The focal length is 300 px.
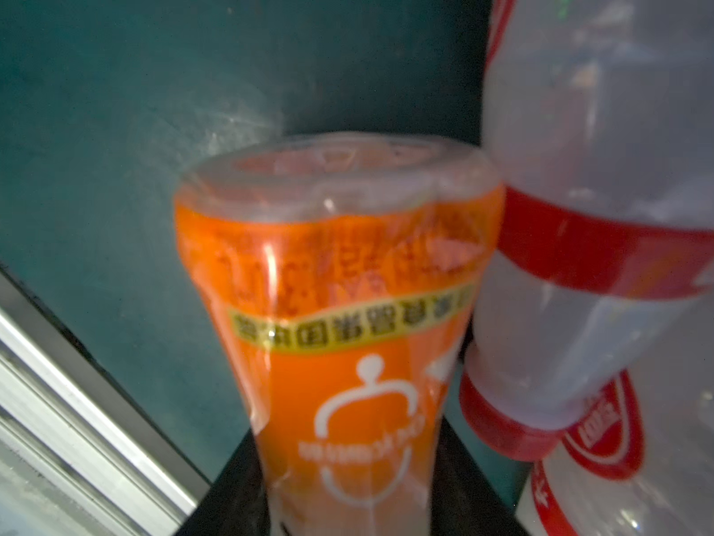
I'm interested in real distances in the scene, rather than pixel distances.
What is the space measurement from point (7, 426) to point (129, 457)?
5.7cm

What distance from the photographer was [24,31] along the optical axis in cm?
7.5

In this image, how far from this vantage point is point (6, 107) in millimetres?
83

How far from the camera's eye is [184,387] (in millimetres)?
126

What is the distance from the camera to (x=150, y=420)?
136 millimetres

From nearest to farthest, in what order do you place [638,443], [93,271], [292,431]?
1. [292,431]
2. [638,443]
3. [93,271]

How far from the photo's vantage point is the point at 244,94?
0.266 feet

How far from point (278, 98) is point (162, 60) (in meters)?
0.03

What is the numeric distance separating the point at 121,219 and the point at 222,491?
0.08 meters

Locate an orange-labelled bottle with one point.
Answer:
[329,325]

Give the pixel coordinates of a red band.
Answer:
[607,232]

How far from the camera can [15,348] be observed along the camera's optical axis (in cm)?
11.6

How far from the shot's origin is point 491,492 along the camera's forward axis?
0.07 m

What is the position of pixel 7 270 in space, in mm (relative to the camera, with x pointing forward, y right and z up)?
(106, -130, -1)

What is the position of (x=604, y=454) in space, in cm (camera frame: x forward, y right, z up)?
(9.2, 6.9, -4.9)

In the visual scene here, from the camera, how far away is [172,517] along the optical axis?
0.521 feet

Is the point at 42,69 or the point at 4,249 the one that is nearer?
the point at 42,69

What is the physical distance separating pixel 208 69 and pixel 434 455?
11.1 cm

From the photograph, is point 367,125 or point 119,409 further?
point 119,409
